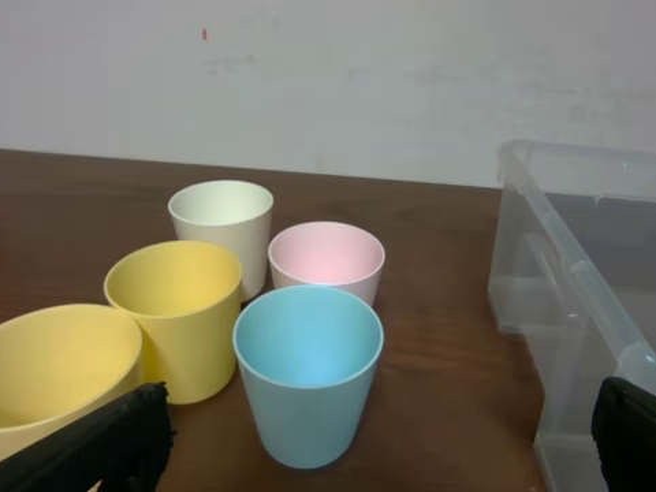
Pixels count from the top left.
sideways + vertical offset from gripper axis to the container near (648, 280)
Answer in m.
Right 0.258 metres, then down 0.139 metres.
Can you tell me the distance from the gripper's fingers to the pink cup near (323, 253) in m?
0.277 metres.
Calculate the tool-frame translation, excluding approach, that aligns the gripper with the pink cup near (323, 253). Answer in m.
Left 0.042 metres, then down 0.094 metres.
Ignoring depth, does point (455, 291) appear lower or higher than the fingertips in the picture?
Higher.
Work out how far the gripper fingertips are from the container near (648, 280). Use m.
0.412 metres.
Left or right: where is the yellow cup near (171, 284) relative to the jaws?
Left.
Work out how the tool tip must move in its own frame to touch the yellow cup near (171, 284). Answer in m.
Left 0.143 metres, then down 0.089 metres, then forward 0.198 metres.
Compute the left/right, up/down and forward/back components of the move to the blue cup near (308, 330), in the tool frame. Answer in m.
Left 0.041 metres, then down 0.096 metres, then forward 0.156 metres.
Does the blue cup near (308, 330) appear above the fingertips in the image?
Yes.
